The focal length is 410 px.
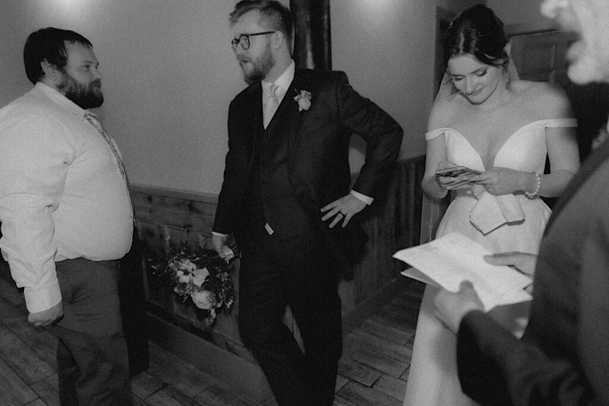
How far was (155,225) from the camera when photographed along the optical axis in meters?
2.65

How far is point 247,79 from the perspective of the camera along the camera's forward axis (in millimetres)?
1937

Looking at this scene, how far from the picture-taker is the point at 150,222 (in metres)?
2.69

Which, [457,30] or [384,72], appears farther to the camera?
[384,72]

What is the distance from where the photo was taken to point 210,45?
2.36m

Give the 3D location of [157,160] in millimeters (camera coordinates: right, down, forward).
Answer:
(-1029, -295, 2857)

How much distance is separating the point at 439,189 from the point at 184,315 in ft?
5.87

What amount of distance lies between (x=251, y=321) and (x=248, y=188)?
602 millimetres

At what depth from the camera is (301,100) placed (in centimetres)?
175

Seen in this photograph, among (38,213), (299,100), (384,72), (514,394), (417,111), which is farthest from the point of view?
(417,111)

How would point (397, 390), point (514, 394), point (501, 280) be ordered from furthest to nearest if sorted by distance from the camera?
1. point (397, 390)
2. point (501, 280)
3. point (514, 394)

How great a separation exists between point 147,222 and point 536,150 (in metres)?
2.26

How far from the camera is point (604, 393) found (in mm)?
560

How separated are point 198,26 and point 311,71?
3.09 ft

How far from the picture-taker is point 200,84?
2.47 m

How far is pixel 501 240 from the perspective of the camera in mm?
1594

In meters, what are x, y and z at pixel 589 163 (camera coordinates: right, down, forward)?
(0.44, -0.06, 0.63)

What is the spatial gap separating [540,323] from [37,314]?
160cm

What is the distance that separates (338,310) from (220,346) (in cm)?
87

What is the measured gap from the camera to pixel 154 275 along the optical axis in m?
2.58

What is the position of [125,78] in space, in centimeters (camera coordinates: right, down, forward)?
(-125, -87, 285)

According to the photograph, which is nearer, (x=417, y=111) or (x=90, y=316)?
(x=90, y=316)

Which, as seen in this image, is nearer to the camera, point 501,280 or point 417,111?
point 501,280
